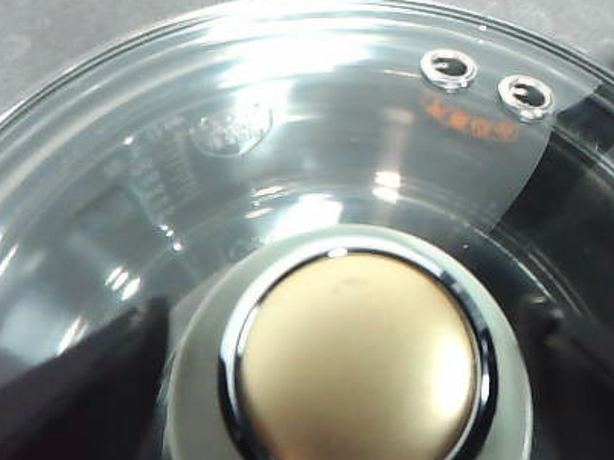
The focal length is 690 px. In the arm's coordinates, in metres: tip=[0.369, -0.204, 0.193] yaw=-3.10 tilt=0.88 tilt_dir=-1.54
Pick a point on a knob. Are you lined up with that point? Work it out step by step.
Knob: pixel (358, 383)
Going straight down, the gripper lands at: (346, 315)
Offset right in the image ≈ 0.001 m
Offset up in the image ≈ -0.015 m
Image right, in the arm's axes = (cos(yaw), sin(yaw)) = (cos(-3.10), sin(-3.10)) = (-0.999, -0.042)
Image up, in the arm's axes = (-sin(yaw), cos(yaw)) = (0.042, -0.999)
Move = offset right × image right + offset up × image up = 0.001 × (-0.999, -0.042) + (-0.015) × (0.042, -0.999) = (-0.002, 0.015) m
Goal = tip + move = (0.369, -0.204) + (-0.002, 0.015) = (0.367, -0.189) m
Distance to move = √((-0.002)² + 0.015²) = 0.015 m
Lined up (within 0.02 m)? 0.015 < 0.02, so yes
